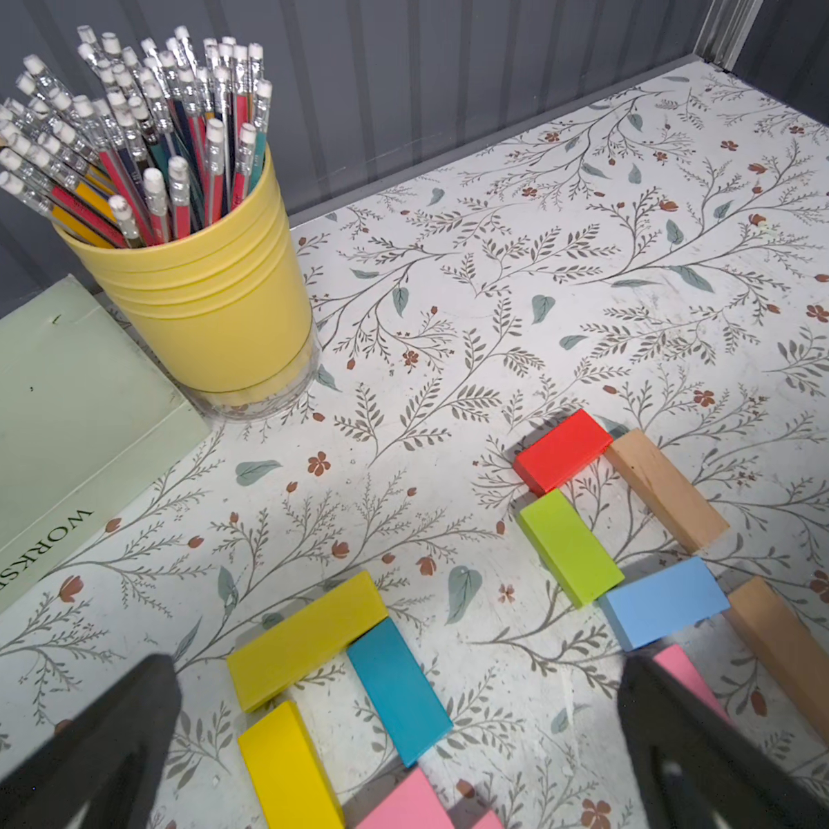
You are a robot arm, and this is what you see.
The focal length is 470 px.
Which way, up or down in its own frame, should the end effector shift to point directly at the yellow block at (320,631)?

down

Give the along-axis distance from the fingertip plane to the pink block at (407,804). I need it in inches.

2.2

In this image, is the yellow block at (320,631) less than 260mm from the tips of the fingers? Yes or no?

Yes

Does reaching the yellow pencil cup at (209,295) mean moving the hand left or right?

left

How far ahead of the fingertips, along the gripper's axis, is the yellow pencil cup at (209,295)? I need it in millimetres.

181

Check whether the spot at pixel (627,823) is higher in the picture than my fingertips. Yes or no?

No

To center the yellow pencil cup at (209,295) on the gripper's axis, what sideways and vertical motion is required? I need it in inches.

left 3.8, up 1.1

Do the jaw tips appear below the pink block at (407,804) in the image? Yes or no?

No

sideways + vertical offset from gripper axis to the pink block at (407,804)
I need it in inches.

right 0.2, down 6.6

